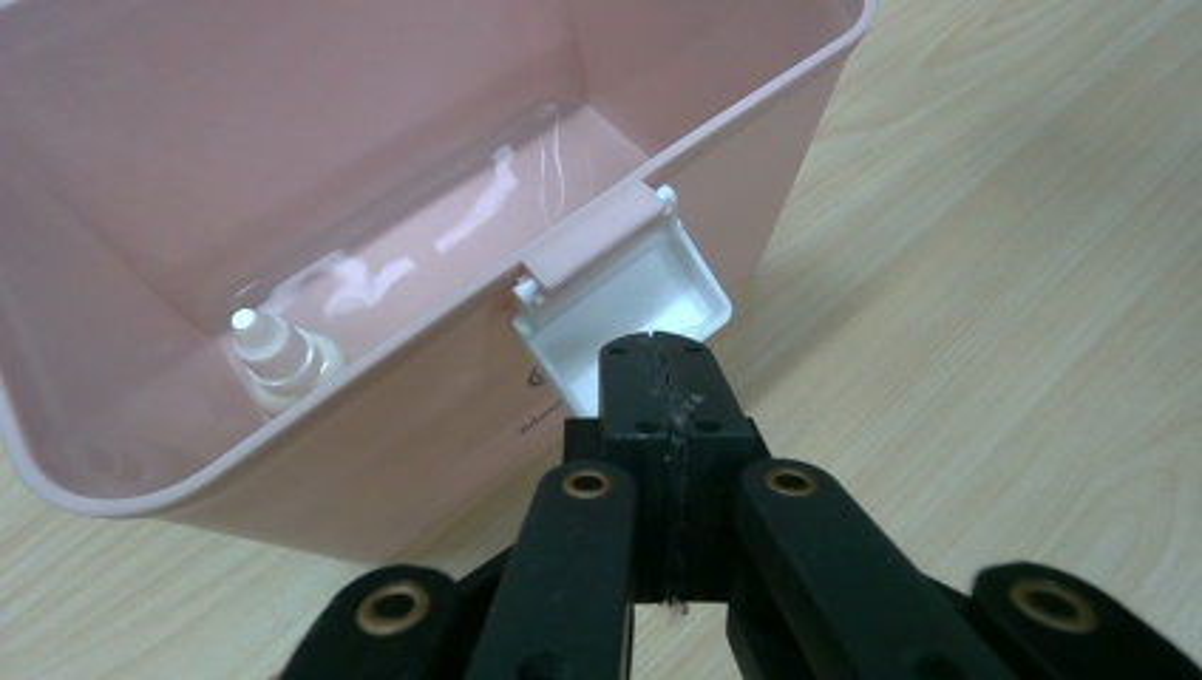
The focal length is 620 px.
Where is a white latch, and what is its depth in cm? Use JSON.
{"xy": [644, 290], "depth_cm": 14.4}
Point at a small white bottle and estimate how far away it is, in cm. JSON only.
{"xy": [293, 361], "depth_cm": 18.0}
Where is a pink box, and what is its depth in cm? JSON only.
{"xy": [344, 165], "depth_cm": 26.7}
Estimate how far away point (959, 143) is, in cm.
29.7
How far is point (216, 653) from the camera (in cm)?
21.0
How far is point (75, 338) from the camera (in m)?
0.151
